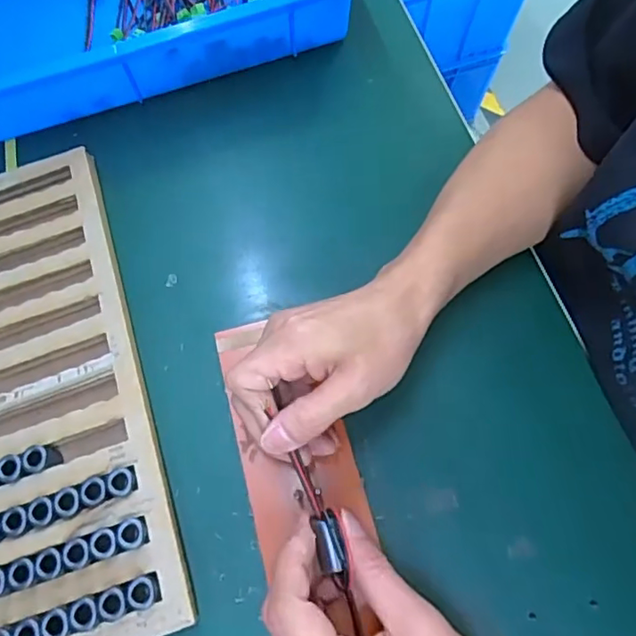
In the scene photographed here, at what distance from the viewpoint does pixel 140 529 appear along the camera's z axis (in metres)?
0.347

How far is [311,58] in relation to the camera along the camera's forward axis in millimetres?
485

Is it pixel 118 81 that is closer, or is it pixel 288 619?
pixel 288 619

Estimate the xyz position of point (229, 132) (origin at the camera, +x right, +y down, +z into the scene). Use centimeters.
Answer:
(-8.0, -16.6, 47.2)

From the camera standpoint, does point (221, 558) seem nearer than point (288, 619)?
No

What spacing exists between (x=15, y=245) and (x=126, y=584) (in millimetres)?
255

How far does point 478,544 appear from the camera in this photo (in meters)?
0.374

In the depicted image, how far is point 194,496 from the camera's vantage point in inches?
14.94

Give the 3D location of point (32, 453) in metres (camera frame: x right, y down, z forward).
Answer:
(-0.188, 0.089, 0.356)

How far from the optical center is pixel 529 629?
36.4 centimetres

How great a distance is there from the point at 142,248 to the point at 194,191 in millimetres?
71

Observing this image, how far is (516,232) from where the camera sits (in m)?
0.388

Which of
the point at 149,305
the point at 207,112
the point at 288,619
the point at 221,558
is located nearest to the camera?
the point at 288,619

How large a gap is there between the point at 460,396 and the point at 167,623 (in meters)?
0.230

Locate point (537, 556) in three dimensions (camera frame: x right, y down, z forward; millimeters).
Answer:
(125, 137, 372)

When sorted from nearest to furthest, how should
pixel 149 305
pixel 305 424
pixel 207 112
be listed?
pixel 305 424, pixel 149 305, pixel 207 112

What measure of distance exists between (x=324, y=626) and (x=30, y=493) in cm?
20.2

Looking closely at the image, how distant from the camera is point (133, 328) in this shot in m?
0.398

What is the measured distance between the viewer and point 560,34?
0.388 m

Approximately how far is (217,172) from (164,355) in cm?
16.7

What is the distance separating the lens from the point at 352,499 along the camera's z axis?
376 millimetres

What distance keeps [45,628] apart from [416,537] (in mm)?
226

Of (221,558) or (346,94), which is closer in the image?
(221,558)
